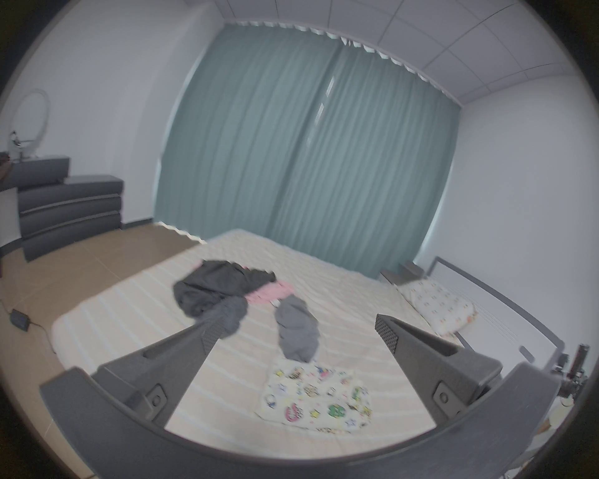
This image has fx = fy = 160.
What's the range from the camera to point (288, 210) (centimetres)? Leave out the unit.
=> 163.5
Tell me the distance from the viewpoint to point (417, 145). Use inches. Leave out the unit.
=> 53.8
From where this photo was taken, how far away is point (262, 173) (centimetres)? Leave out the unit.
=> 152.5
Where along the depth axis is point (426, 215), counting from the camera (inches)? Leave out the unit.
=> 62.6
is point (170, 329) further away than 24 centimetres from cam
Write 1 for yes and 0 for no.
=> 1
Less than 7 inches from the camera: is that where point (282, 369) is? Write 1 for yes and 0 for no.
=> 0
